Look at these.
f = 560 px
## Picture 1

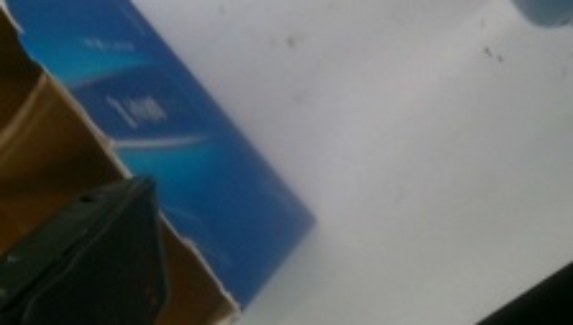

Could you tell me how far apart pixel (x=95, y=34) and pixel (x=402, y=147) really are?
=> 22.0 cm.
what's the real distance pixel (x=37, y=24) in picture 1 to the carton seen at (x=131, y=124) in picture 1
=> 6.9 cm.
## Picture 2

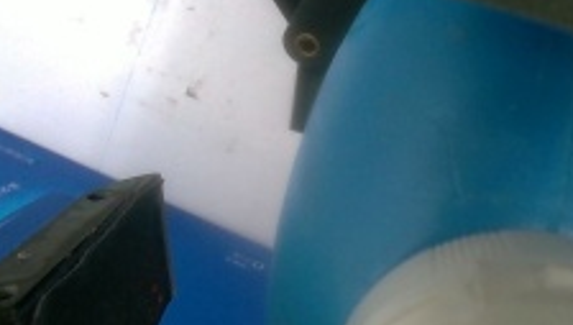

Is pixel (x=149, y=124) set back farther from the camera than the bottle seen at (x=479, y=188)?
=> Yes.
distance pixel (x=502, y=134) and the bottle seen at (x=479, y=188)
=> 0.7 cm.
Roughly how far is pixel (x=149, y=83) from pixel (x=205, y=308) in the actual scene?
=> 15.1 cm.
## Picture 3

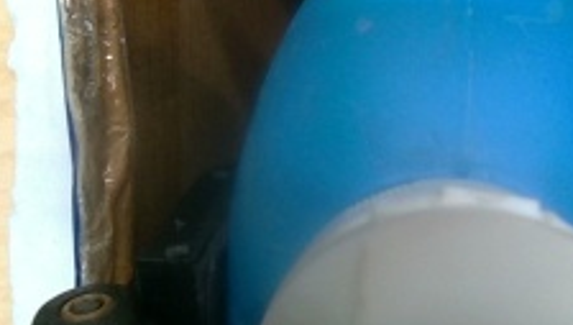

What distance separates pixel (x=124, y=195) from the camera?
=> 8.2 cm.
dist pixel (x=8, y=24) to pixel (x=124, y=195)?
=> 23.1 cm.
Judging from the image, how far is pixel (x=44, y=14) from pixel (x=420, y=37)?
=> 23.4 cm.
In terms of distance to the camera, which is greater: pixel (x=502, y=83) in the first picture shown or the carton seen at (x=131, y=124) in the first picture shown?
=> Pixel (x=502, y=83) in the first picture shown.
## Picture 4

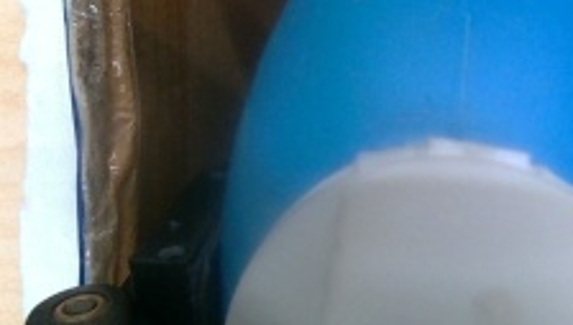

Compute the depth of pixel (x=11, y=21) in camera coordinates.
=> 27.8 cm.
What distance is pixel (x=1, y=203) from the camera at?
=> 29.4 cm.
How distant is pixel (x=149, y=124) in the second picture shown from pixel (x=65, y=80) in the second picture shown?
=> 6.1 cm.
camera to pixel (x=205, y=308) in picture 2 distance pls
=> 29.2 cm.
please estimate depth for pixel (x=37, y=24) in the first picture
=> 30.9 cm.
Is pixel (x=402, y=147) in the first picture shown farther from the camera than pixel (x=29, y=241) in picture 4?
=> Yes.
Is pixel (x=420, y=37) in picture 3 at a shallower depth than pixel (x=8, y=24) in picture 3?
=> Yes.
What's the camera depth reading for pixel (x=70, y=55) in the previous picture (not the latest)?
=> 7.8 cm.
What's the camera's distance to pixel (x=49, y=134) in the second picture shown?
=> 38.8 cm.
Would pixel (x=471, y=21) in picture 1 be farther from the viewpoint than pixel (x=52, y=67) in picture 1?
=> Yes.
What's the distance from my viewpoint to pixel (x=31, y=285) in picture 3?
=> 27.6 cm.
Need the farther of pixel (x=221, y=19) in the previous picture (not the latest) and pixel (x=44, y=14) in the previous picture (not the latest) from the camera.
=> Pixel (x=44, y=14) in the previous picture (not the latest).
